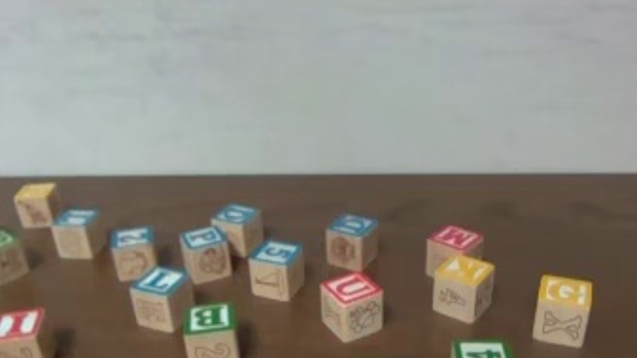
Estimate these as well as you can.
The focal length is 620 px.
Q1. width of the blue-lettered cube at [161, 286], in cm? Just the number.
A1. 3.9

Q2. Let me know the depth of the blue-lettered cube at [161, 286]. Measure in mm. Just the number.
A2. 405

